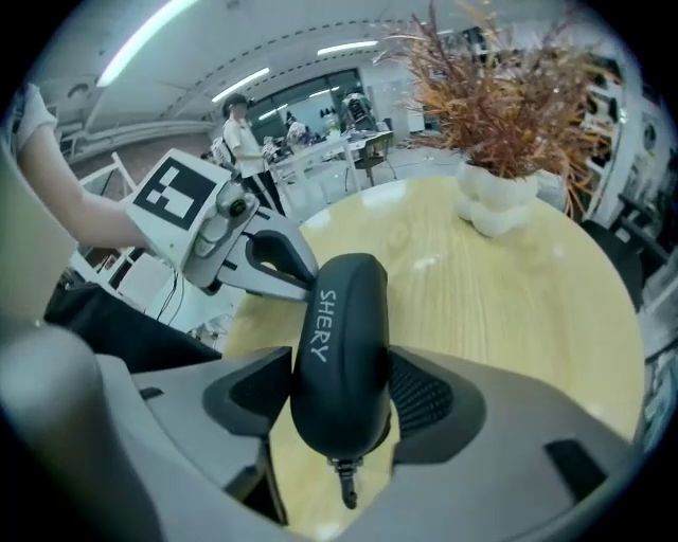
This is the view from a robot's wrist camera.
* **more distant of the surface at (324, 303) / the surface at (358, 151):** The surface at (358, 151).
* **the surface at (361, 397) vs the surface at (203, 276) farther:** The surface at (203, 276).
* **the surface at (324, 303) → the surface at (473, 238) length:** 199 millimeters.
